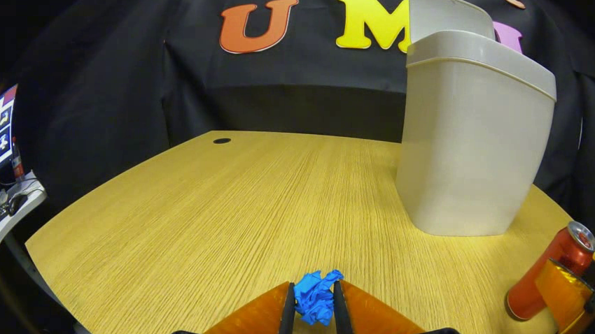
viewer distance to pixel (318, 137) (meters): 0.661
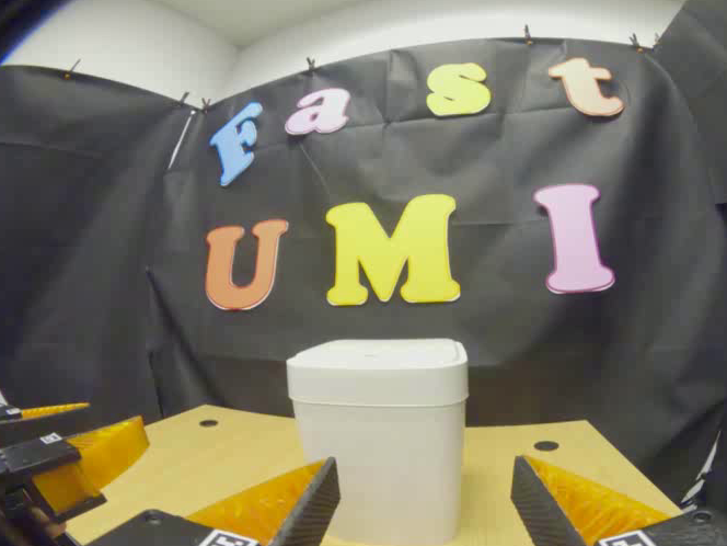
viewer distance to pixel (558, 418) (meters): 0.685
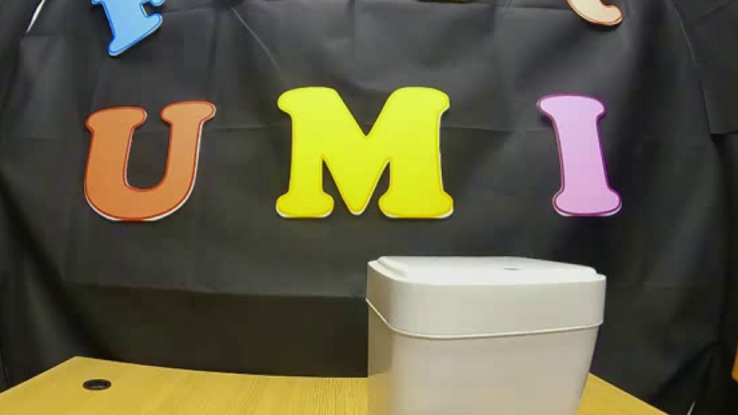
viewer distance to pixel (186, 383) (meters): 0.600
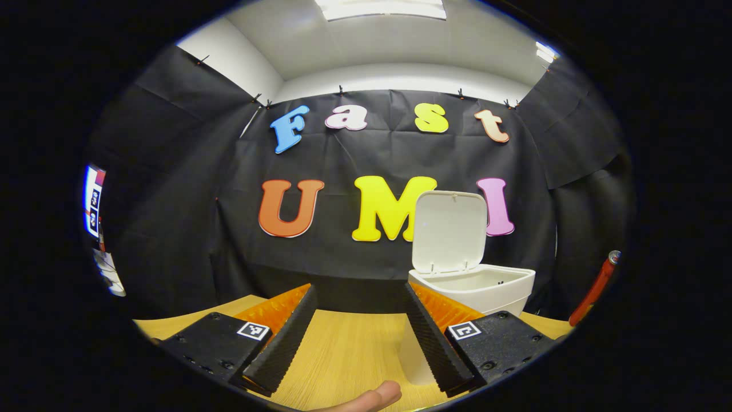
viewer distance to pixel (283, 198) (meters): 0.708
